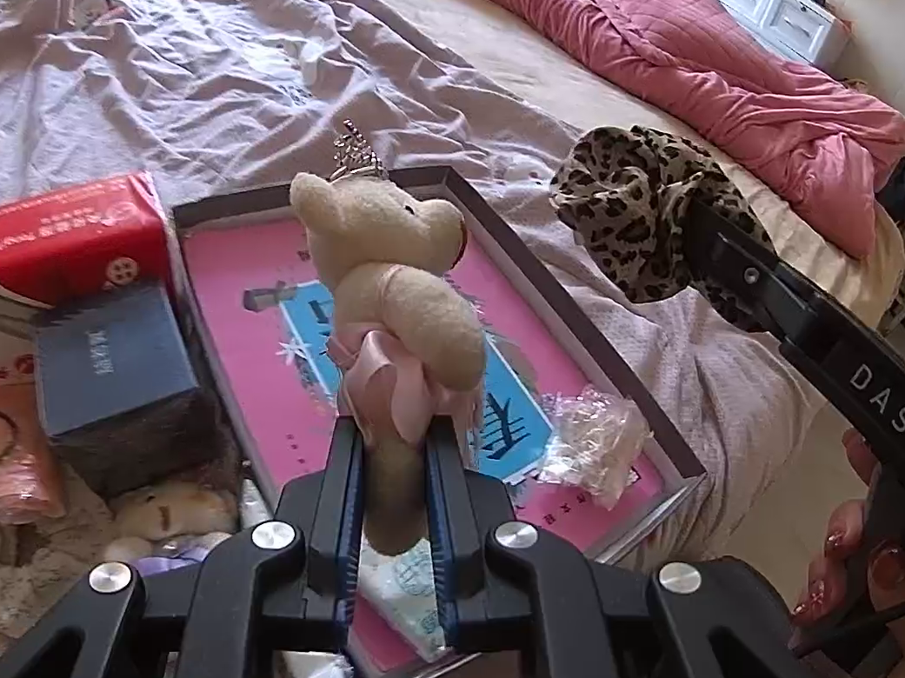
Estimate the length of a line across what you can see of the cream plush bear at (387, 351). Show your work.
Real size ≈ 3.4 cm
Edges: (336, 363), (481, 330)
Size in the image = √((481 − 336)² + (363 − 330)²) = 149 px
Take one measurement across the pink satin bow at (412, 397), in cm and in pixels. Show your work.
Real size ≈ 3.9 cm
Edges: (326, 346), (468, 430)
Size in the image = √((468 − 326)² + (430 − 346)²) = 165 px
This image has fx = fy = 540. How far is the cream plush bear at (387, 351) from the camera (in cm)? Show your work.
Distance from the camera = focal length × real size / size in the image = 540 × 3.4 / 149 = 12.3 cm
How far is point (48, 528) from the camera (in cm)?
19.9
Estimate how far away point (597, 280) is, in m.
0.40
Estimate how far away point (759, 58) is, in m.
0.77
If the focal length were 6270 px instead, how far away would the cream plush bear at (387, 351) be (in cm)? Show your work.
Distance from the camera = focal length × real size / size in the image = 6270 × 3.4 / 149 = 143.1 cm
